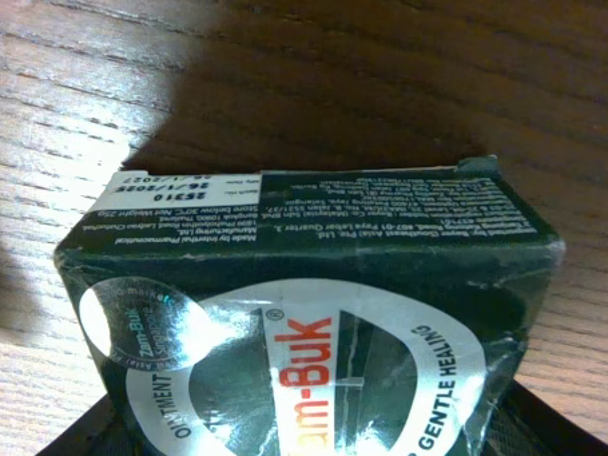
### How much distance separates the camera from the surface at (569, 297)?
(A) 2 inches (B) 6 inches (C) 1 inch (D) 3 inches
(D)

### Is the surface at (39, 104) at less than 1.3 inches from the camera?
(A) No (B) Yes
(A)

### How far is the surface at (72, 147) from me, looking through this camera?
(A) 5 inches (B) 3 inches
(B)

